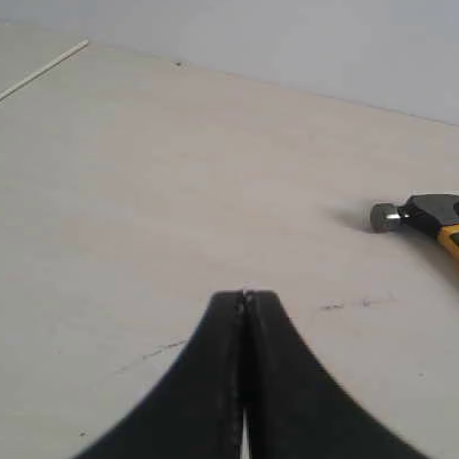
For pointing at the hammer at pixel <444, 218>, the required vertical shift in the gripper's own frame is down.
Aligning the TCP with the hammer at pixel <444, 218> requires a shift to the right.
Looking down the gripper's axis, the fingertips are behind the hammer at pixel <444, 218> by 316 millimetres.
